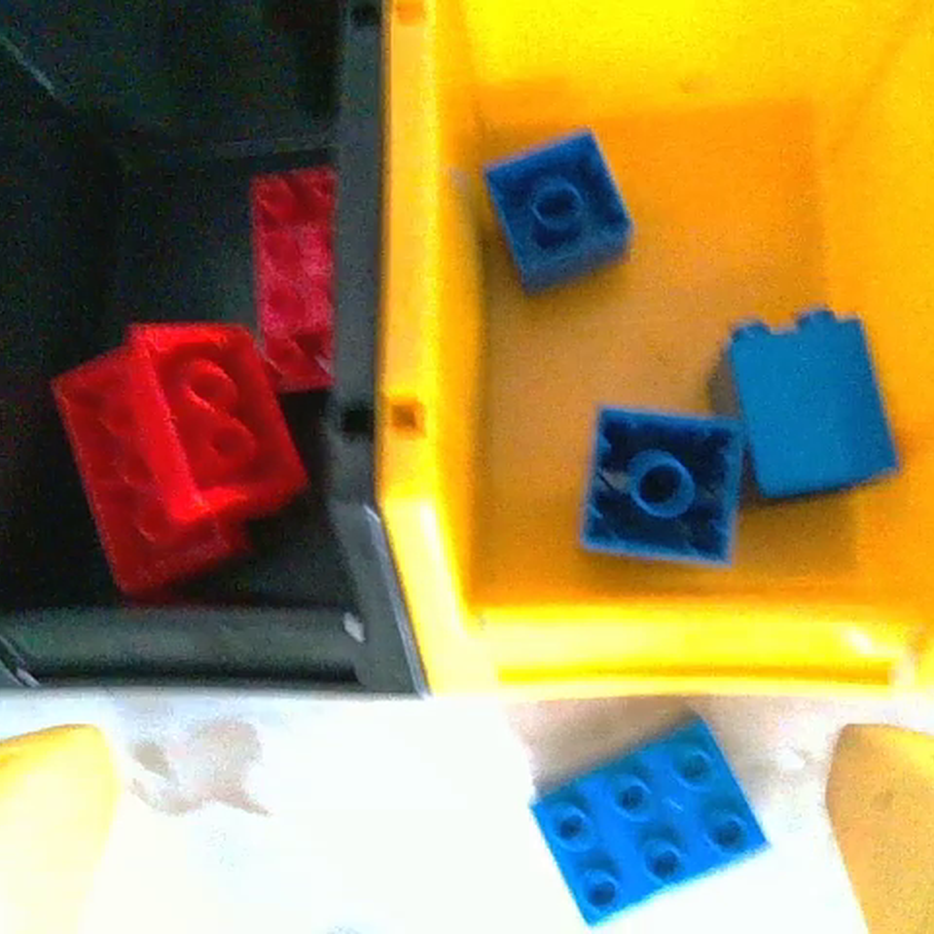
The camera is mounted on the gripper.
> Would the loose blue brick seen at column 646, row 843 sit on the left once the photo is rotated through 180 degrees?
yes
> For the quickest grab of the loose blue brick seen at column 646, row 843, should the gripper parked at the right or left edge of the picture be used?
right
